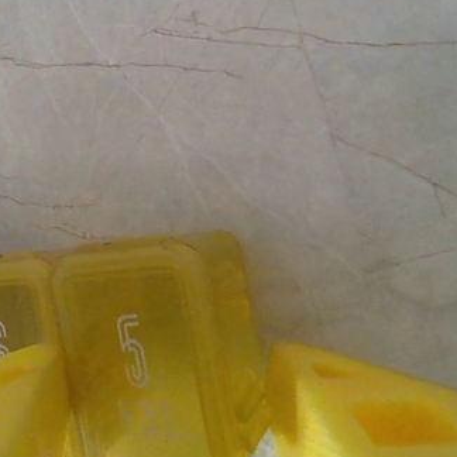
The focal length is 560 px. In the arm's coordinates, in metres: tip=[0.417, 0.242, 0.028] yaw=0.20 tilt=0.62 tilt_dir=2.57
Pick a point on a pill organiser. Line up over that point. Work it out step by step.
Pill organiser: pixel (140, 388)
Going straight down, the gripper lands at: (170, 373)
Gap right in the image ≈ -0.001 m
Gap up in the image ≈ 0.001 m
Image right, in the arm's axes = (cos(yaw), sin(yaw)) = (cos(0.20), sin(0.20)) = (0.980, 0.199)
Image up, in the arm's axes = (-sin(yaw), cos(yaw)) = (-0.199, 0.980)
Move = gap right · image right + gap up · image up = -0.001 · (0.980, 0.199) + 0.001 · (-0.199, 0.980) = (-0.001, 0.001) m
Target = tip + move = (0.417, 0.242) + (-0.001, 0.001) = (0.416, 0.243) m
Length of the move = √((-0.001)² + 0.001²) = 0.001 m
Lined up before moving (within 0.02 m)? 0.001 < 0.02, so yes
